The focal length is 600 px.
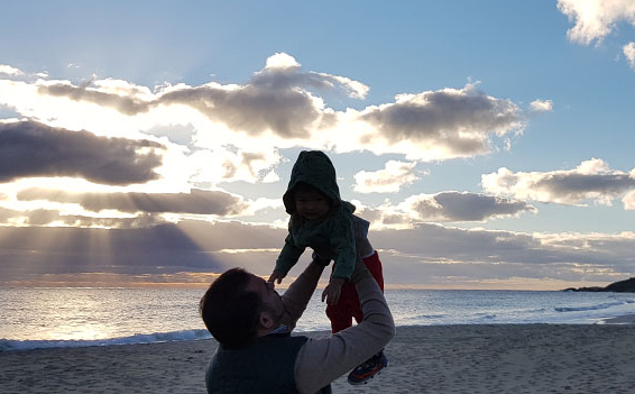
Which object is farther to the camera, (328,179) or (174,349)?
(174,349)

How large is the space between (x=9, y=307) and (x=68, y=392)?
59810 mm

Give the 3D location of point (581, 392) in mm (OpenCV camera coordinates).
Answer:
(4974, 3677, 11275)

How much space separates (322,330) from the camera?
98.2 feet

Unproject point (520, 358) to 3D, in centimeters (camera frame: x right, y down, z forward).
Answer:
(554, 442, 1640)

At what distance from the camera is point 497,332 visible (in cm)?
2471

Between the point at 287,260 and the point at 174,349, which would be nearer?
the point at 287,260

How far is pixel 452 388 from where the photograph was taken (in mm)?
12201

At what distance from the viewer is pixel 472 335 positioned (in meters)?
23.9

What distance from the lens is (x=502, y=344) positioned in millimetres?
20059

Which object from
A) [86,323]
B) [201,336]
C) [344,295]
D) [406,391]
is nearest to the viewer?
[344,295]

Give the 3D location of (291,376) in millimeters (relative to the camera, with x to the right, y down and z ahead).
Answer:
(-82, 562, 1888)

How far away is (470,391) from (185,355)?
949 centimetres

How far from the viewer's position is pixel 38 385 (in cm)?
1322

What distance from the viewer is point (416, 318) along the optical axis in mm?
43403

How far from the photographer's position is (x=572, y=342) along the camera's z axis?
19660mm

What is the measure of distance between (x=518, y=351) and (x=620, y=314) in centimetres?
2613

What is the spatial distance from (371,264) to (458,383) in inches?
444

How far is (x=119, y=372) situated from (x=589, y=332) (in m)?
17.5

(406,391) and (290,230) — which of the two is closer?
(290,230)

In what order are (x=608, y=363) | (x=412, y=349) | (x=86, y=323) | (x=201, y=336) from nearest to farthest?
(x=608, y=363) < (x=412, y=349) < (x=201, y=336) < (x=86, y=323)

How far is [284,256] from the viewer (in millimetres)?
3056

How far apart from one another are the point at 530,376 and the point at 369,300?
42.6 ft
